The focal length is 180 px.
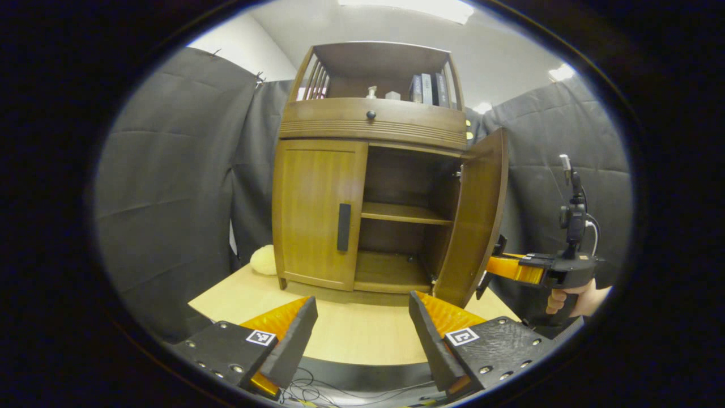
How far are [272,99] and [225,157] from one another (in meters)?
0.450

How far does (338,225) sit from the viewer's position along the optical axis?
1.340 feet

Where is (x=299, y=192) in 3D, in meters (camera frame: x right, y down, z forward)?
(-0.147, -0.036, 0.405)

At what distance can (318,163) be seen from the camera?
392 mm

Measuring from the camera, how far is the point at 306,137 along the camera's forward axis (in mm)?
380

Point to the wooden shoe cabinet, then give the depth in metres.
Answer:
(370, 121), 0.365 metres

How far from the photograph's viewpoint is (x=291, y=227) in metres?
0.421

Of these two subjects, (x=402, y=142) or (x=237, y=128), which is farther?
(x=237, y=128)

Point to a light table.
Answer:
(351, 334)

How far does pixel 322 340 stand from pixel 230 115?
1.118 meters

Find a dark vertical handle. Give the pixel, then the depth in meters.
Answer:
(343,227), 0.409 meters

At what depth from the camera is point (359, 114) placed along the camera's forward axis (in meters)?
0.364

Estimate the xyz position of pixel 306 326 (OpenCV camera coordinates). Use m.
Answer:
(-0.043, 0.104, 0.104)

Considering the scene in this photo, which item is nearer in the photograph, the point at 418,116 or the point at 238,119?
the point at 418,116

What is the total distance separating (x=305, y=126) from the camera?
0.373 metres

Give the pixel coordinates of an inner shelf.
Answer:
[405,213]

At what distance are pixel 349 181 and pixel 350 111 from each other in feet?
0.611

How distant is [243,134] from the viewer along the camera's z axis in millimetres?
748

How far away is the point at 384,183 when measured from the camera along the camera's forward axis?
2.270 feet

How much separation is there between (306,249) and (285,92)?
951 mm
